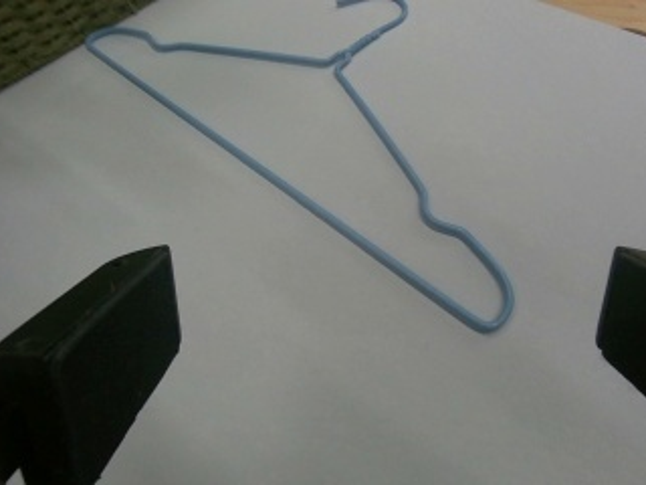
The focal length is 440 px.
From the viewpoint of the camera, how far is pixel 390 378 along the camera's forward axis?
208 mm

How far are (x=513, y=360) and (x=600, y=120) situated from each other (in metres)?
0.175

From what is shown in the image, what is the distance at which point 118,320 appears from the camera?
2.87 inches

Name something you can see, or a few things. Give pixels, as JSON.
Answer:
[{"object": "hanger", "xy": [483, 304]}]

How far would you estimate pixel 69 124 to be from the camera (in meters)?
0.330

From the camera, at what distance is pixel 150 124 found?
320mm

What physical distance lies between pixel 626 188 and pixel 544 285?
0.276 feet

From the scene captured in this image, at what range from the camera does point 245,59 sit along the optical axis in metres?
0.346

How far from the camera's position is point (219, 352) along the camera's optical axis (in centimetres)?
22.6

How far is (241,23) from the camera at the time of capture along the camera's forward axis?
14.57 inches

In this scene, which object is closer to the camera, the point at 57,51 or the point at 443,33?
the point at 443,33

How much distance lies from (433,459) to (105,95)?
0.334 meters

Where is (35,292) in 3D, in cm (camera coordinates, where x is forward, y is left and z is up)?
(25.9, 16.5, -2.8)

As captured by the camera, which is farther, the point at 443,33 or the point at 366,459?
the point at 443,33

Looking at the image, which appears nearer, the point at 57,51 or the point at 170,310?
the point at 170,310

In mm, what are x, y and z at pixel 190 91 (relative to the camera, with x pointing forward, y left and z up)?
(333, 99, 113)

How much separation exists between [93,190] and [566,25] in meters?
0.363

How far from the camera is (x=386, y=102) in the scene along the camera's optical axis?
0.997 feet
